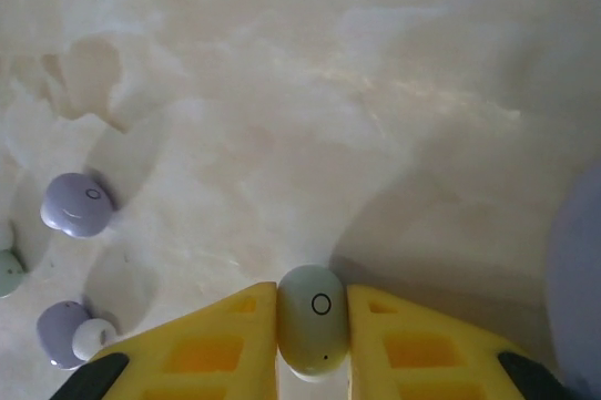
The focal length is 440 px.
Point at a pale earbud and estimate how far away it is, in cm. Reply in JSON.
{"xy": [312, 315], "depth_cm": 8.5}
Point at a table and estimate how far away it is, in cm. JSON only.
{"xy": [343, 39], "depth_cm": 9.1}
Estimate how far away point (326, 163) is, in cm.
9.6
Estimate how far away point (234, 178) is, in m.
0.110
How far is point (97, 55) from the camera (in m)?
0.131
